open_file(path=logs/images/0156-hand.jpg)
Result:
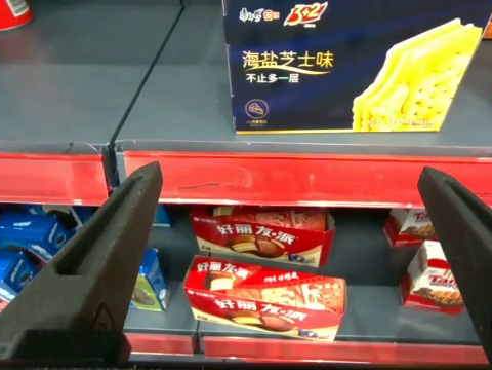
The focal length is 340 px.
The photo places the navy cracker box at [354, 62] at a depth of 217 mm.
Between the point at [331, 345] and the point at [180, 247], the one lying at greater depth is the point at [180, 247].
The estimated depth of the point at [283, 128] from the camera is 259 mm.
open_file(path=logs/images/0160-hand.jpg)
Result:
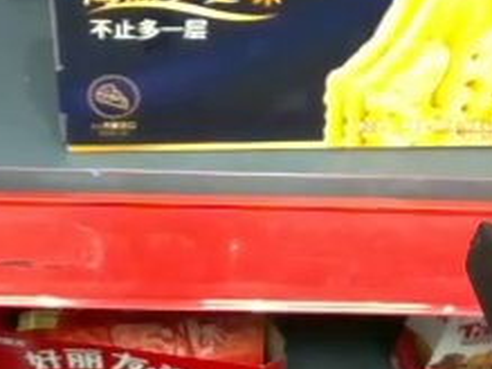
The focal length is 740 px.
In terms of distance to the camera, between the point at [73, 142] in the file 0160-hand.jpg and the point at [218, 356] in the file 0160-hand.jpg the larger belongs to the point at [218, 356] in the file 0160-hand.jpg.
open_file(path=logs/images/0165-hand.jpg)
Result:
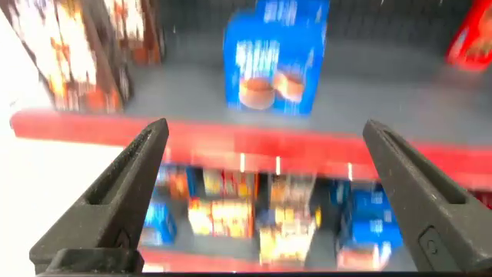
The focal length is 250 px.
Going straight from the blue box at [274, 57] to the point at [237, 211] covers 387 mm.
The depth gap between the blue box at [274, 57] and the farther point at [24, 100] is 48 mm.
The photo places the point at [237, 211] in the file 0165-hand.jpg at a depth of 565 mm.
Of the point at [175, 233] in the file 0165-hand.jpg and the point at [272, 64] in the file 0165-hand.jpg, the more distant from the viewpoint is the point at [175, 233] in the file 0165-hand.jpg.
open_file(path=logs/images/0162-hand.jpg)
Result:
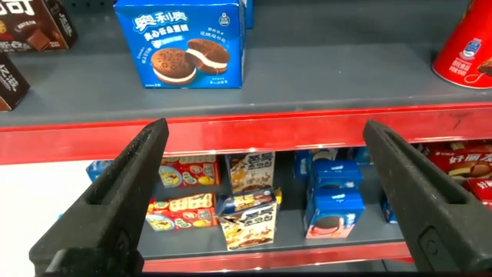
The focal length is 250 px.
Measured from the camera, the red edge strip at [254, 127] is 252 mm away.
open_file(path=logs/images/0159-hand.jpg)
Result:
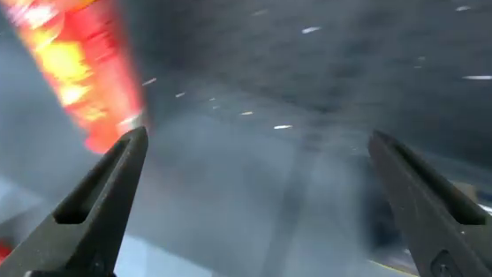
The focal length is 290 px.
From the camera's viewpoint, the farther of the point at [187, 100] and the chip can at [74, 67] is the point at [187, 100].
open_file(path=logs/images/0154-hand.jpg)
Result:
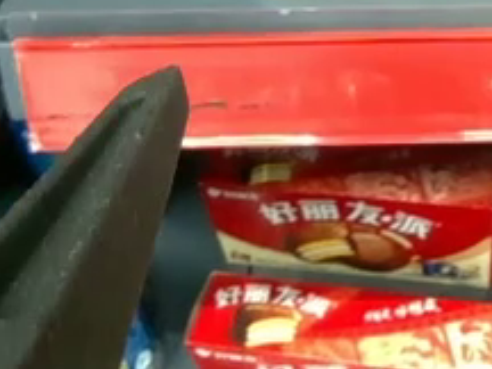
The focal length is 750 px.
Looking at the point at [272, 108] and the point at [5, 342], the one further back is the point at [272, 108].
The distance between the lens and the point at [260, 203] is 631 mm.
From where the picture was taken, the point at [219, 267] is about 700 mm away.
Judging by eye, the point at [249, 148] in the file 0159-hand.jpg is 362 mm from the camera.
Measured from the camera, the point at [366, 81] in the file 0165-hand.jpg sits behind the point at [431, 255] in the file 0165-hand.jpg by 295 mm.
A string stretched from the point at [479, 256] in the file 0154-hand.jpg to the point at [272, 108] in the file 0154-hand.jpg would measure 390 mm.
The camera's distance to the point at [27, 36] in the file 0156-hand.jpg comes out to 409 mm.
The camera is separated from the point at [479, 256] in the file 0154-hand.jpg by 608 mm.
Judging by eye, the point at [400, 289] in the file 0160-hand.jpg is 274 mm from the camera.
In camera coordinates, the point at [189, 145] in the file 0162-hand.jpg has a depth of 255 mm.
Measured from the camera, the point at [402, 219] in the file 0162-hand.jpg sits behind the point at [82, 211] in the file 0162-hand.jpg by 20 mm.
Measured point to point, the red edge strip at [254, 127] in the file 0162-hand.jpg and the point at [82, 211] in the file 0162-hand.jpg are 190 mm apart.
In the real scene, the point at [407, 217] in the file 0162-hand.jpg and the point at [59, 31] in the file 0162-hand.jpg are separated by 421 mm, point to point.
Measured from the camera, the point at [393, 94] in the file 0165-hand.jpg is 349 mm away.
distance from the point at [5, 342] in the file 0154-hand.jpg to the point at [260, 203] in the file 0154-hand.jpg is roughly 553 mm
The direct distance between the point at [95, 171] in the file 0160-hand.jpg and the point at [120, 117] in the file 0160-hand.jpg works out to 20 mm.
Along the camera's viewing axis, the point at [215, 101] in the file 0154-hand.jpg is 279 mm out.
